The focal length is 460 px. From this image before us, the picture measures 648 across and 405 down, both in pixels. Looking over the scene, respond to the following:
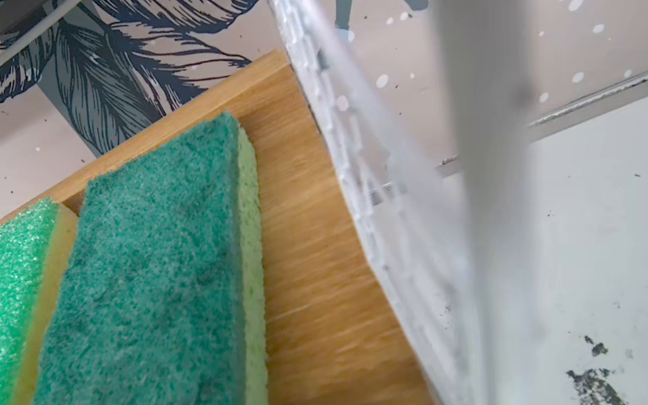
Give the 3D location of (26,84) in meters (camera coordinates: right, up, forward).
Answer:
(-0.269, 0.103, 0.377)

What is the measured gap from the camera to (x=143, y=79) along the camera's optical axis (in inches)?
15.94

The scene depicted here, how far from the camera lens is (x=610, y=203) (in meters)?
0.42

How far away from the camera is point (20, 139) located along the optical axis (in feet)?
1.33

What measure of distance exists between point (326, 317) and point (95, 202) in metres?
0.10

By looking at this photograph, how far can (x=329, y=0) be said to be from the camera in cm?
40.8

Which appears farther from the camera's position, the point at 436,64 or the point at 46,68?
the point at 436,64

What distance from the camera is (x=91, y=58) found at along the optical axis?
38.2cm

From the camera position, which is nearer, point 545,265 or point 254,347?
point 254,347

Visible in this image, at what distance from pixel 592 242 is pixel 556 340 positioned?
0.276 feet

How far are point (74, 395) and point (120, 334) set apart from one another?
0.76 inches

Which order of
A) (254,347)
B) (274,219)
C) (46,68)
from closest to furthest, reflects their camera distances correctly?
(254,347), (274,219), (46,68)

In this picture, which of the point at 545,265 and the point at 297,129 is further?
the point at 545,265

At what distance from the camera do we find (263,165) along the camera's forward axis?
16.8 centimetres

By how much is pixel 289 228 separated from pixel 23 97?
1.223ft

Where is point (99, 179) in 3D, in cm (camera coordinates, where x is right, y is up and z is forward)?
(-8.9, 0.9, 16.9)

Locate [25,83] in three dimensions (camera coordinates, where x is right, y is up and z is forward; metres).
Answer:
(-0.270, 0.104, 0.377)

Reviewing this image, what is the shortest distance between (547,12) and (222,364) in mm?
450

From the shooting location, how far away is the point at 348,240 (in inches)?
5.26

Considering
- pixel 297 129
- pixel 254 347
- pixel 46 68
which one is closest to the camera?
pixel 254 347

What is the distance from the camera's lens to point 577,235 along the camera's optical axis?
412mm

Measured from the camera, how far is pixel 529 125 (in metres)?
0.51

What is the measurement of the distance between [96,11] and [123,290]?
31.8 cm
